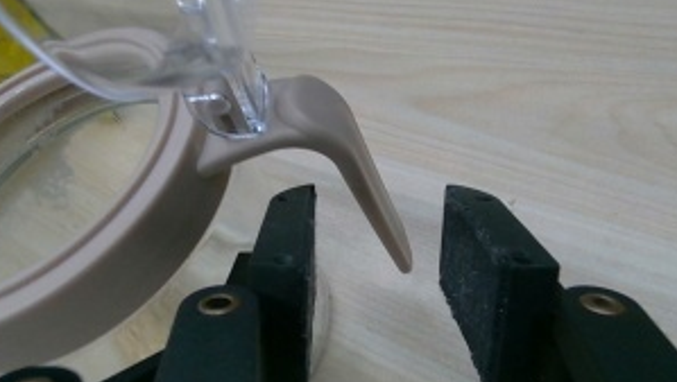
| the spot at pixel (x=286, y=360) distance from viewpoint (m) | 0.076 |
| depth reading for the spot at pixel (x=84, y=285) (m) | 0.081 |
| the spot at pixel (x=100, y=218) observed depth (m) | 0.083 |
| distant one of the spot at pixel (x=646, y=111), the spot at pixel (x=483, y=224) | spot at pixel (x=646, y=111) |
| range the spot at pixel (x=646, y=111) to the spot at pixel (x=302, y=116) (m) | 0.147 |
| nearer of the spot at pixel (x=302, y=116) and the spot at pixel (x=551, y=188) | spot at pixel (x=302, y=116) |
